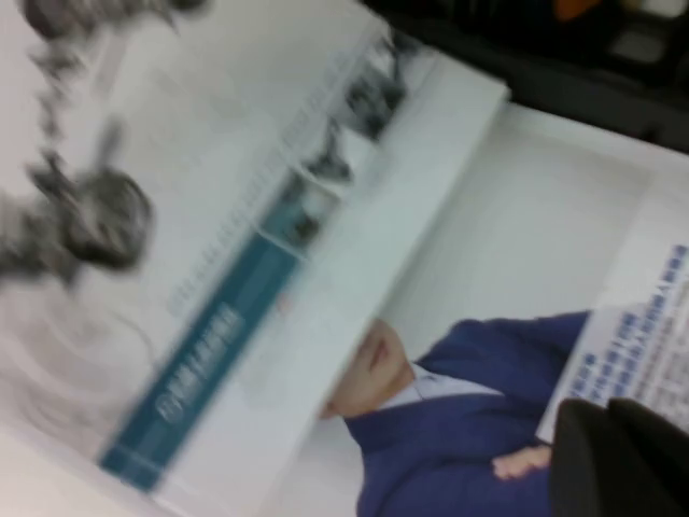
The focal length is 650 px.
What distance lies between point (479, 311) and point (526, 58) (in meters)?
0.10

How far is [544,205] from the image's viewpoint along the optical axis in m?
0.26

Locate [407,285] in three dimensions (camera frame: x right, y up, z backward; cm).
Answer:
(2.6, -0.5, -26.4)

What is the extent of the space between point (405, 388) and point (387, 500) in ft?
0.14

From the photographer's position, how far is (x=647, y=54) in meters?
0.26

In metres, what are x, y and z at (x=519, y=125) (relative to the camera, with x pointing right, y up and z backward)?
(0.071, 0.059, -0.264)

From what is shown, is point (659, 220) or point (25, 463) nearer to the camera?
point (659, 220)

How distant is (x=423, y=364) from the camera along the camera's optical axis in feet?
0.84

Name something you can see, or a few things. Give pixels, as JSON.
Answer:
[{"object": "lifted book", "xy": [216, 215]}]

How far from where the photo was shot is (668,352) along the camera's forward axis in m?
0.23

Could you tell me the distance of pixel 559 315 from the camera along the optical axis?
0.25m

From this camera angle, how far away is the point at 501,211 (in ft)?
0.85

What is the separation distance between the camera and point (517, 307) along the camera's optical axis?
0.25 m

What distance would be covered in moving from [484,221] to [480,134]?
1.42 inches

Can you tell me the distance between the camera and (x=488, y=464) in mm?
241

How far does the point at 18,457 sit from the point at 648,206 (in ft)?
0.94
